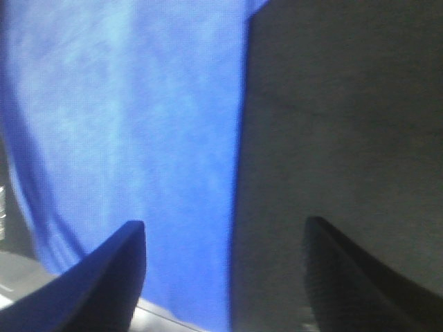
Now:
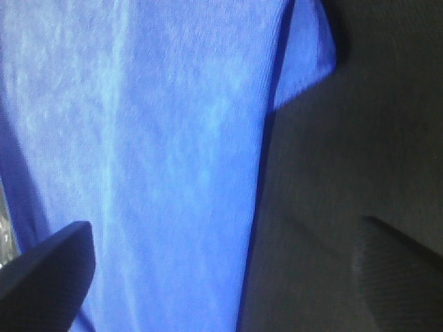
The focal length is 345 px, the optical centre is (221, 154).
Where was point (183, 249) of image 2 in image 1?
[185, 149]
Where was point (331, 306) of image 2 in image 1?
[301, 155]
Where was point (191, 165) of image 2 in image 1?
[188, 76]
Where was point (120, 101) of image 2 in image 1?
[126, 37]
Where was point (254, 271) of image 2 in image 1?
[243, 148]
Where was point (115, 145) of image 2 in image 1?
[122, 76]
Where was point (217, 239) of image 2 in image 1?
[212, 131]
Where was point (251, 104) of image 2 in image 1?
[231, 16]
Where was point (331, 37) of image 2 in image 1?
out of view
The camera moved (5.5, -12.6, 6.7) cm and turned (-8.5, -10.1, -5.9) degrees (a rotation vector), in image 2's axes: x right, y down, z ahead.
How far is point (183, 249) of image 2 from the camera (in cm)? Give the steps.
Same point in image 1: (185, 149)
Lens distortion: small
Without the rotation = (185, 149) rotated by (8.5, 10.1, 5.9) degrees = (249, 97)
Parallax in y = 97 - 249 = -152 px
Pixels from centre = 97 - 154 = -57 px
Depth = (focal length × move down - pixels from centre × move ahead) / parallax = (345 × (-12.6) - (-57) × 6.7) / (-152) = (-4347 - (-381.9)) / (-152) = -3965.1 / (-152) = 26.1 cm
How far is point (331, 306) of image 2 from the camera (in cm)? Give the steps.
Same point in image 1: (301, 155)
Lens distortion: small
Without the rotation = (301, 155) rotated by (8.5, 10.1, 5.9) degrees = (372, 114)
Parallax in y = 114 - 306 = -192 px
Pixels from centre = 114 - 154 = -40 px
Depth = (focal length × move down - pixels from centre × move ahead) / parallax = (345 × (-12.6) - (-40) × 6.7) / (-192) = (-4347 - (-268)) / (-192) = -4079 / (-192) = 21.2 cm
